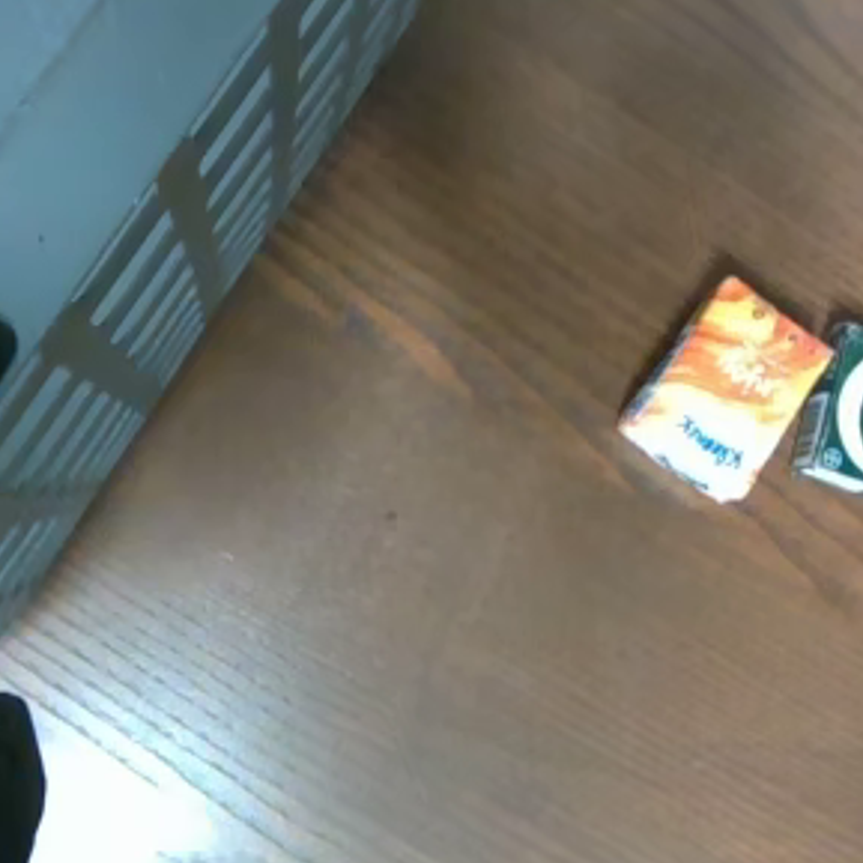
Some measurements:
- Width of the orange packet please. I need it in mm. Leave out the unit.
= 53
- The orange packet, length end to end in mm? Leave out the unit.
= 74
